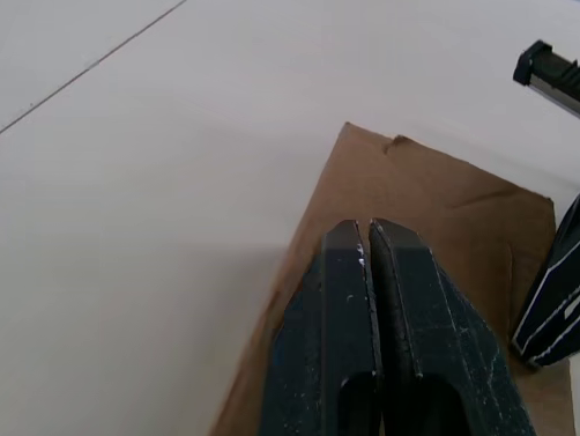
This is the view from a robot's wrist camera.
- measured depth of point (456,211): 12.5 cm
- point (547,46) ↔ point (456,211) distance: 7.0 cm
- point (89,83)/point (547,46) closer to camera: point (547,46)
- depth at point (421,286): 6.7 cm
